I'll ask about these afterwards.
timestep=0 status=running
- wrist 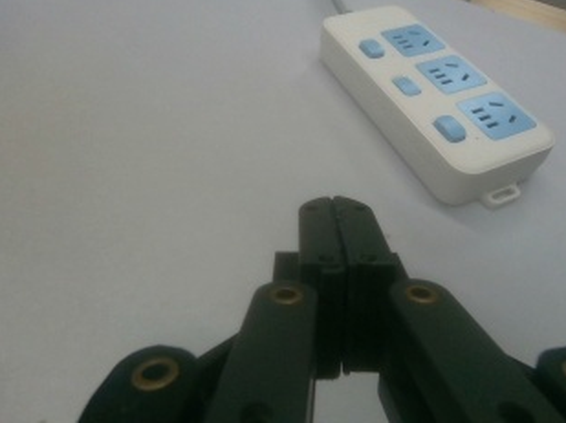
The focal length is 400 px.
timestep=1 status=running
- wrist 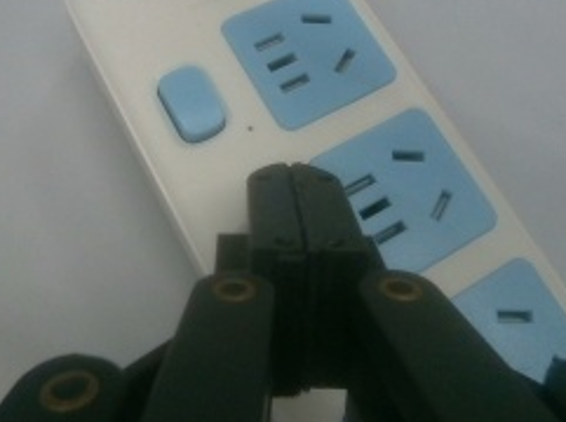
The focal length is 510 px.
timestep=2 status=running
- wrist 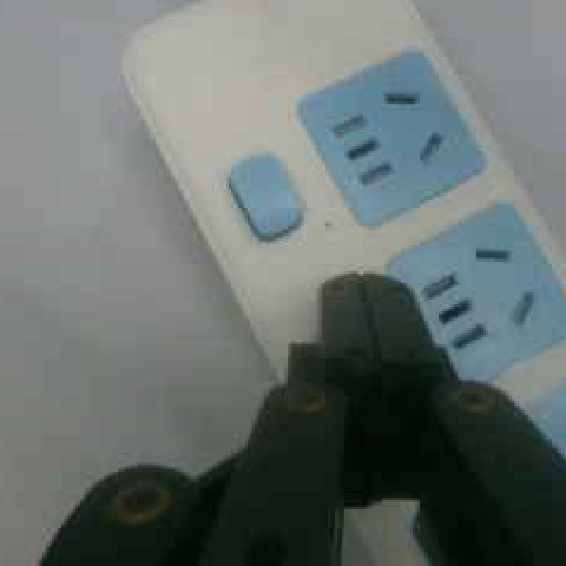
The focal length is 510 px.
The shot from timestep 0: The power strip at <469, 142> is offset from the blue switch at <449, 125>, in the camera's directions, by 0.9cm to the right, 1.0cm down and 0.4cm back.
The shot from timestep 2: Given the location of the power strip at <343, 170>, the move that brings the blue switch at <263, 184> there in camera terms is 1.8cm to the right, 0.4cm up and 0.3cm forward.
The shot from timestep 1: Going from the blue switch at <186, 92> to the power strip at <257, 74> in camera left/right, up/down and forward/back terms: 1.7cm to the right, 0.5cm up and 0.4cm forward.
